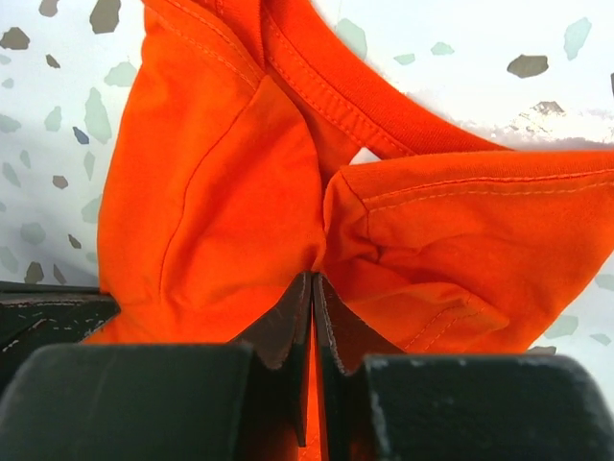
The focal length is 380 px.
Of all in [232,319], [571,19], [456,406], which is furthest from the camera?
[232,319]

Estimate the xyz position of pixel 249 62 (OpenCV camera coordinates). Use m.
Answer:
(-0.027, -0.071, 0.154)

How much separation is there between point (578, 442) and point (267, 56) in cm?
16.8

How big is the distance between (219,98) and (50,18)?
0.104m

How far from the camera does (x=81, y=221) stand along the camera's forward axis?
0.214m

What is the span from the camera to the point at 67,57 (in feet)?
0.615

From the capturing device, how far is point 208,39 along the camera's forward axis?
0.501 feet

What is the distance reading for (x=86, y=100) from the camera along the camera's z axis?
0.628 feet

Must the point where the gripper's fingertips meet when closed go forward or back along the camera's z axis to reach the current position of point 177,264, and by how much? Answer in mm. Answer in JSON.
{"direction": "forward", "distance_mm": 35}

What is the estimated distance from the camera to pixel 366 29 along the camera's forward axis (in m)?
0.153

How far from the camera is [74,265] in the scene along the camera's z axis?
225 millimetres

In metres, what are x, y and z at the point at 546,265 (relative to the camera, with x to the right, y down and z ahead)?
(0.095, 0.012, 0.153)

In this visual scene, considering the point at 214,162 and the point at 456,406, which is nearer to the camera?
the point at 456,406

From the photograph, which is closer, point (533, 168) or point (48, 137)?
point (533, 168)

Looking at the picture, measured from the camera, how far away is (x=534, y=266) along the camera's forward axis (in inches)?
6.10

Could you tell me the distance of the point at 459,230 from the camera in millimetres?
156

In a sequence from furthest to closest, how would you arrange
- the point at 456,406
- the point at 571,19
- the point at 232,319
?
the point at 232,319, the point at 571,19, the point at 456,406

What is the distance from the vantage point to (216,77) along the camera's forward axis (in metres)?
0.160

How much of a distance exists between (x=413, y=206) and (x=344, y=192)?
0.028 metres

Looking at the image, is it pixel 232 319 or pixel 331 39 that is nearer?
pixel 331 39

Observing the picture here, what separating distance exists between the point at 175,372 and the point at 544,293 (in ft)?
0.532

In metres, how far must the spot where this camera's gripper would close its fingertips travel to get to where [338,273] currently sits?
0.022

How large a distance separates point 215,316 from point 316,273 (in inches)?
2.78

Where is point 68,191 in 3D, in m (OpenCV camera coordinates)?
(-0.139, -0.025, 0.210)

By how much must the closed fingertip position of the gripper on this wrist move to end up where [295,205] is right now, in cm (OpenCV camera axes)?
(-0.7, -3.2, 1.6)

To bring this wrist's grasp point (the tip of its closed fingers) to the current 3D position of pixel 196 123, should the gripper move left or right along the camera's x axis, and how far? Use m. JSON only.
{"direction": "left", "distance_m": 0.051}
